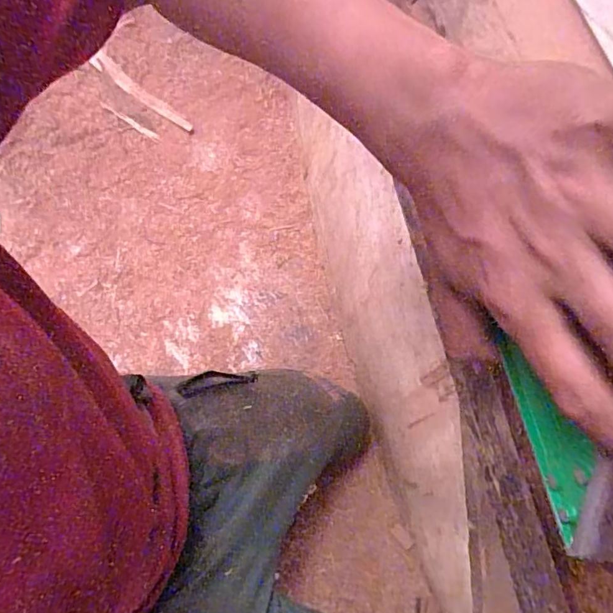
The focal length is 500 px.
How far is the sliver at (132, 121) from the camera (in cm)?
107.8
